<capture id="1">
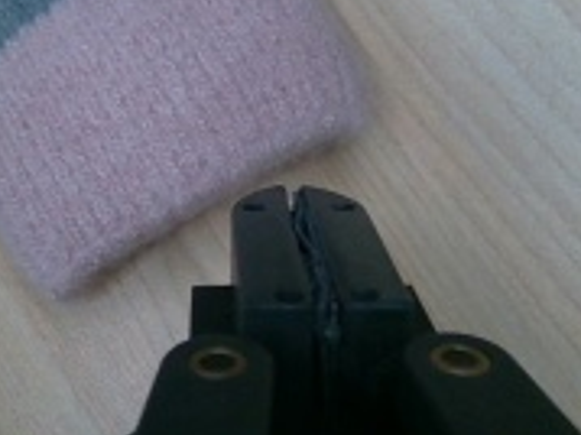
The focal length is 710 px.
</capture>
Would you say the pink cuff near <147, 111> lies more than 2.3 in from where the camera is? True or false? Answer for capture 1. true
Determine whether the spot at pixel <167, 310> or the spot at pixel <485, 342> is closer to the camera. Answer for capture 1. The spot at pixel <485, 342>, by the look of it.
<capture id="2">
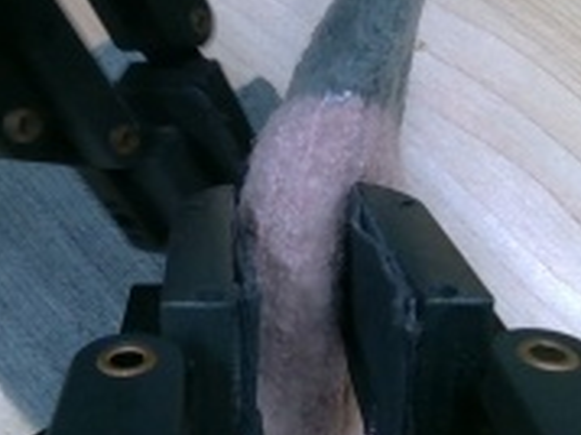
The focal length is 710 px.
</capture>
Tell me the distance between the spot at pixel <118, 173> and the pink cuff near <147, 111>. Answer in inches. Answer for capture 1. approx 0.5 in
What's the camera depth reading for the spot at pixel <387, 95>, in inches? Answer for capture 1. 6.0 in or so.
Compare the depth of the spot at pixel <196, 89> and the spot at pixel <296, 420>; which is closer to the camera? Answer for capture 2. Closer: the spot at pixel <296, 420>
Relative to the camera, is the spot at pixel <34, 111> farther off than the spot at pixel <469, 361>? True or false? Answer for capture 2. true
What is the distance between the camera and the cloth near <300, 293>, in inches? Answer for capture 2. It's roughly 3.7 in from the lens.
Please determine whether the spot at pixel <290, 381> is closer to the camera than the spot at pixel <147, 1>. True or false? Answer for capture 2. true
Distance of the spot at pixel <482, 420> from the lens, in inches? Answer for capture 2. 3.0 in.
